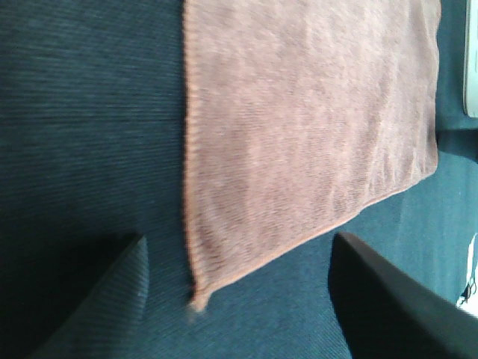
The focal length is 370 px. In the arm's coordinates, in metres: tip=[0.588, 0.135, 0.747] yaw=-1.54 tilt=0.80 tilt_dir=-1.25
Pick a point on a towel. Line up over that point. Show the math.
Towel: at (299, 127)
Spot straight below the gripper: (187, 239)
Gap right in the picture ~ 0.077 m
Gap up in the picture ~ 0.039 m
Picture right, in the arm's axes = (cos(yaw), sin(yaw)) = (cos(-1.54), sin(-1.54)) = (0.031, -1.000)
Picture up, in the arm's axes = (-sin(yaw), cos(yaw)) = (1.000, 0.031)
Move = gap right * picture right + gap up * picture up = 0.077 * (0.031, -1.000) + 0.039 * (1.000, 0.031) = (0.041, -0.076) m
Target = tip + move = (0.588, 0.135) + (0.041, -0.076) = (0.629, 0.059) m
Distance to move = sqrt(0.041**2 + (-0.076)**2) = 0.086 m
Lined up before the move (within 0.02 m)? 0.086 >= 0.02, so no
